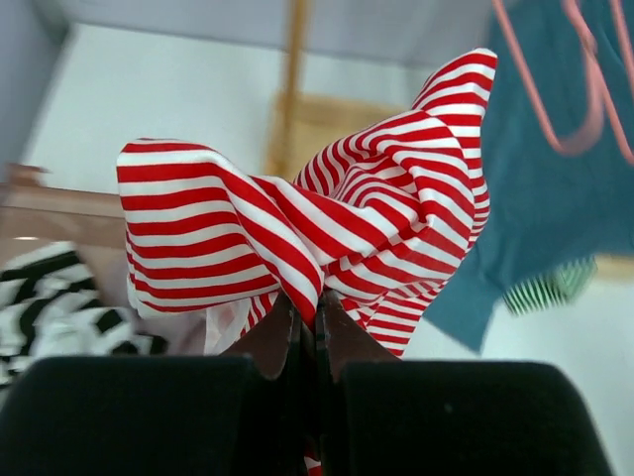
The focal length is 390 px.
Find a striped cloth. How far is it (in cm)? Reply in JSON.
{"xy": [556, 288], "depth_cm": 52.4}
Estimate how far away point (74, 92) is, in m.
0.593
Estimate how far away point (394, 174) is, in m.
0.137
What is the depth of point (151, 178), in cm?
11.8
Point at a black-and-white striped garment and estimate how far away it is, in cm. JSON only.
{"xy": [53, 314], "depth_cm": 36.2}
